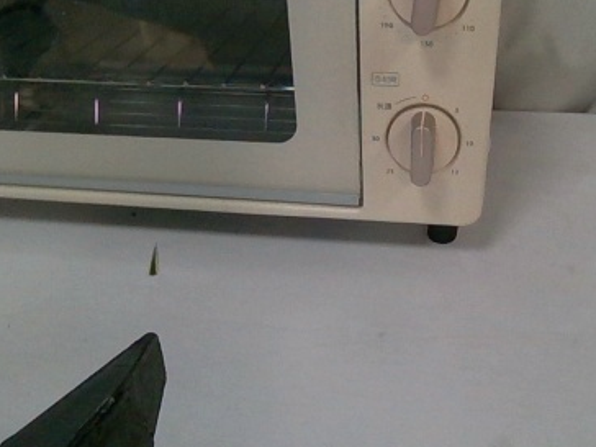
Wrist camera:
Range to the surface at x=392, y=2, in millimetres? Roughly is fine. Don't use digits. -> Two hundred eighty-four millimetres.
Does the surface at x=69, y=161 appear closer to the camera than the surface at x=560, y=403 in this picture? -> No.
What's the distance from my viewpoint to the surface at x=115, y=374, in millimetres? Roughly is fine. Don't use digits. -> Ninety millimetres.
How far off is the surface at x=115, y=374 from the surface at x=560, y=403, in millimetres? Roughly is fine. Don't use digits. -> Two hundred thirty-eight millimetres.
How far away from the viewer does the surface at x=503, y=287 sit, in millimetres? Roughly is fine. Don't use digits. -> Three hundred forty-two millimetres.
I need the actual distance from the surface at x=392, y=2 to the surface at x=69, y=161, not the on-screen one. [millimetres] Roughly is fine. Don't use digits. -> Two hundred five millimetres.
